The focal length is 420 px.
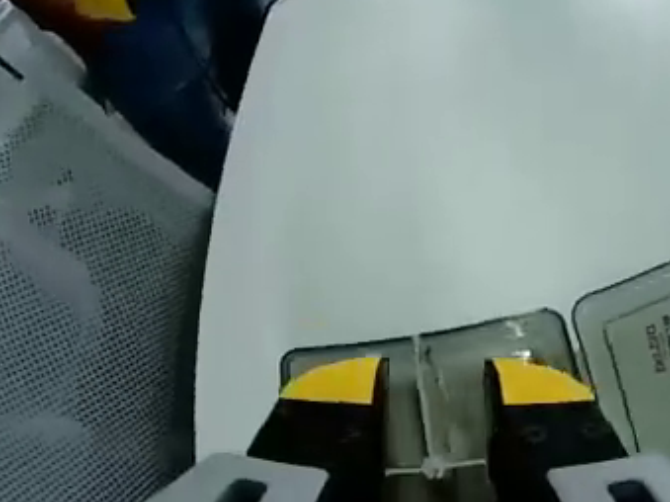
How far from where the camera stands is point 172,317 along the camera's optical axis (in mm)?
263

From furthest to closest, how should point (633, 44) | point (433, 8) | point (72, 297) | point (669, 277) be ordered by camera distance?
point (433, 8) > point (633, 44) > point (72, 297) > point (669, 277)

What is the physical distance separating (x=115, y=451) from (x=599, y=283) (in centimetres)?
28.8

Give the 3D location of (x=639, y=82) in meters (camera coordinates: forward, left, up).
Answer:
(0.230, -0.225, 0.120)

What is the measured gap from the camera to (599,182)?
20.8cm

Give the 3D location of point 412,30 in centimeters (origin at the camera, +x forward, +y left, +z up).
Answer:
(33.3, -6.5, 19.8)

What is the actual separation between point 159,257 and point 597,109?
12.52 inches

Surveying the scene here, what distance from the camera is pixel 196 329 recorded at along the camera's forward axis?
0.889 ft

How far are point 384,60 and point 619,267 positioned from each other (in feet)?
0.81

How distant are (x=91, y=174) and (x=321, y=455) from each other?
0.777ft

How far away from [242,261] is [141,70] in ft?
1.32

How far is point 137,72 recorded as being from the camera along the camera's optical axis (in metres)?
0.50

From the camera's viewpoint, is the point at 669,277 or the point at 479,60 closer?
the point at 669,277

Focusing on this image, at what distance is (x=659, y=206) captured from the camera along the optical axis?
187mm

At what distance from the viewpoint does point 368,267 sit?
232mm

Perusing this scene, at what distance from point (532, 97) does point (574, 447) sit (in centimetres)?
25.6

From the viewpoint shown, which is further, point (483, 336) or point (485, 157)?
point (485, 157)

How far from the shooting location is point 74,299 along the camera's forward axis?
21.6 cm

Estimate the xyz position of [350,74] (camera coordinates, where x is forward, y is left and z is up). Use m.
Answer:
(0.324, -0.010, 0.146)

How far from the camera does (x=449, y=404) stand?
141 mm

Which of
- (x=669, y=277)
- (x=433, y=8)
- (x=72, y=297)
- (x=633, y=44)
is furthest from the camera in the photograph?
(x=433, y=8)

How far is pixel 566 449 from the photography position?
67 millimetres

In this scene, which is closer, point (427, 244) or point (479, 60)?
point (427, 244)
